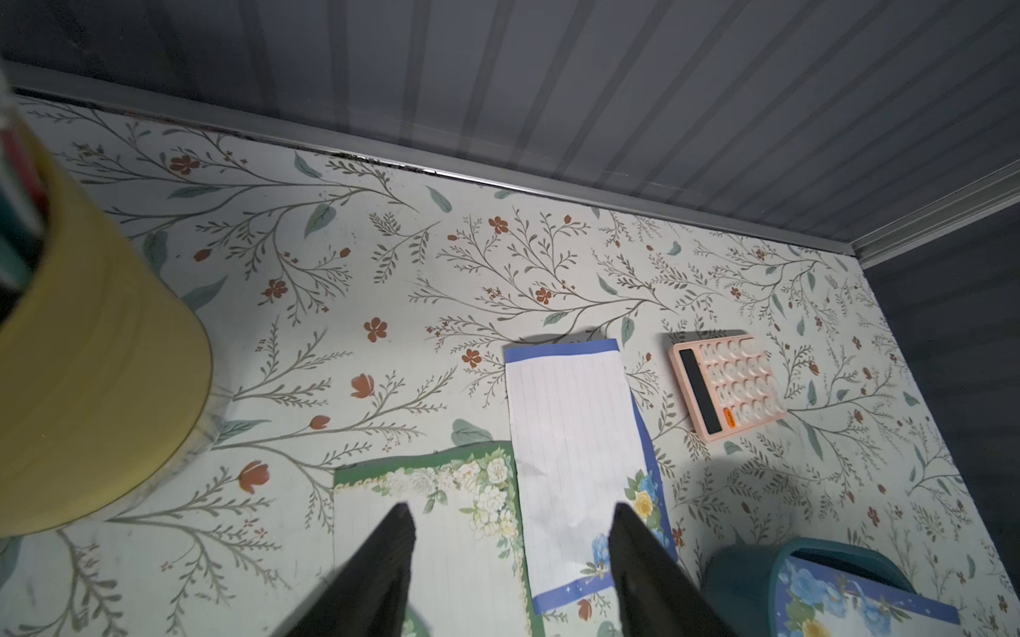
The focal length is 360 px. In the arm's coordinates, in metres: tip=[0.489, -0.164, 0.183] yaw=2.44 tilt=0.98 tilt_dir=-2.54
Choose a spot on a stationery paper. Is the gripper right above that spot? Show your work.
Stationery paper: at (582, 443)
Going straight down, the gripper lands at: (416, 512)
Offset right in the image ≈ 0.119 m
Offset up in the image ≈ 0.045 m
Image right, in the arm's axes = (cos(yaw), sin(yaw)) = (cos(2.44), sin(2.44)) = (-0.764, 0.645)
Image up, in the arm's axes = (-sin(yaw), cos(yaw)) = (-0.645, -0.764)
Move = offset right × image right + offset up × image up = 0.119 × (-0.764, 0.645) + 0.045 × (-0.645, -0.764) = (-0.120, 0.042) m
Goal = tip + move = (0.489, -0.164) + (-0.120, 0.042) = (0.369, -0.122) m
Distance to move = √((-0.120)² + 0.042²) = 0.127 m
Lined up (within 0.02 m)? 0.127 ≥ 0.02, so no
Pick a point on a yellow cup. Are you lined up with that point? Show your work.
Yellow cup: at (104, 343)
Going straight down, the gripper lands at: (416, 512)
Offset right in the image ≈ -0.116 m
Offset up in the image ≈ 0.044 m
Image right, in the arm's axes = (cos(yaw), sin(yaw)) = (cos(2.44), sin(2.44)) = (-0.764, 0.645)
Image up, in the arm's axes = (-sin(yaw), cos(yaw)) = (-0.645, -0.764)
Move = offset right × image right + offset up × image up = -0.116 × (-0.764, 0.645) + 0.044 × (-0.645, -0.764) = (0.060, -0.108) m
Goal = tip + move = (0.489, -0.164) + (0.060, -0.108) = (0.549, -0.272) m
Distance to move = √(0.060² + (-0.108)²) = 0.124 m
Lined up (within 0.02 m)? 0.124 ≥ 0.02, so no
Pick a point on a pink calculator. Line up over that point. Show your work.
Pink calculator: at (724, 368)
Going straight down, the gripper lands at: (416, 512)
Offset right in the image ≈ 0.283 m
Offset up in the image ≈ 0.119 m
Image right, in the arm's axes = (cos(yaw), sin(yaw)) = (cos(2.44), sin(2.44)) = (-0.764, 0.645)
Image up, in the arm's axes = (-sin(yaw), cos(yaw)) = (-0.645, -0.764)
Move = offset right × image right + offset up × image up = 0.283 × (-0.764, 0.645) + 0.119 × (-0.645, -0.764) = (-0.293, 0.092) m
Goal = tip + move = (0.489, -0.164) + (-0.293, 0.092) = (0.196, -0.072) m
Distance to move = √((-0.293)² + 0.092²) = 0.307 m
Lined up before the move (within 0.02 m)? 0.307 ≥ 0.02, so no
